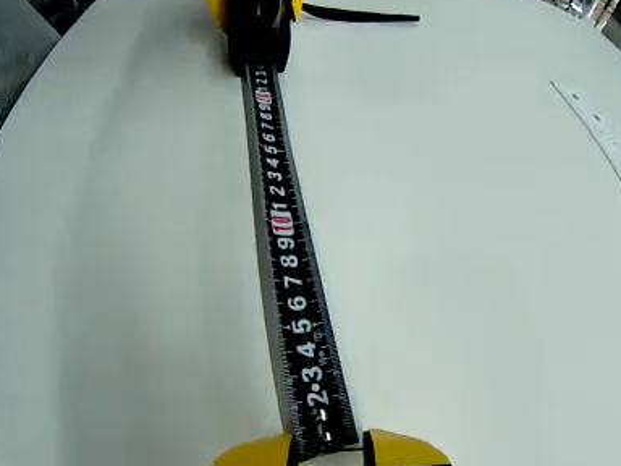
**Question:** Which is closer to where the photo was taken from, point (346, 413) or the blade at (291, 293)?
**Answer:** Point (346, 413).

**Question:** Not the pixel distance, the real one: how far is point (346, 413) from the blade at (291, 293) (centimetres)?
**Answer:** Roughly 5.4cm in a straight line.

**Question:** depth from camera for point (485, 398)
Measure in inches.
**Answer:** 5.1in from the camera.

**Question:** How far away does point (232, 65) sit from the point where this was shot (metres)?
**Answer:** Around 0.236m.

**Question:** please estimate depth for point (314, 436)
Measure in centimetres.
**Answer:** Its depth is about 10.8cm.

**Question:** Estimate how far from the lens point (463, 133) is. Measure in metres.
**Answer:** The camera is 0.216m from point (463, 133).

